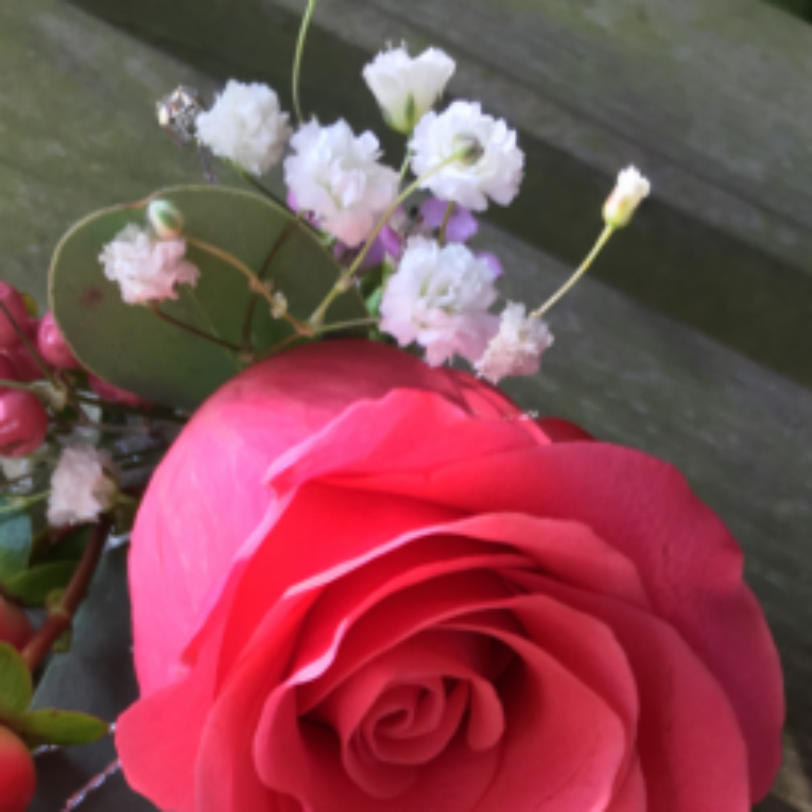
[request] How far is the light green leaf near (202, 307) from me, looking through this camera in millimeters? No need to be exact.
[reply] 168 millimetres.
[request] How much more distant than pixel (638, 635) is the berry stem near (68, 600) in millimeters? No need to be exact.
[reply] 35 millimetres.
[request] What's the as-the-crow-flies distance from the rose bloom near (444, 692) to the berry stem near (68, 600) in millimeters? No need to be exact.
[reply] 49 millimetres.
[request] How far does the camera sit from the rose bloom near (444, 692) in millimeters? No need to be exact.
[reply] 148 millimetres.
[request] Identify the one closer to the camera: pixel (402, 549) or pixel (562, 141).
[reply] Pixel (402, 549).
[request] How far is it from the light green leaf near (202, 307) over to pixel (402, 549) in millimeters? No need to be exact.
[reply] 40 millimetres.
[request] Find the distance between pixel (562, 141) and pixel (1, 163). [millimeters] No need to be exact.
[reply] 73 millimetres.
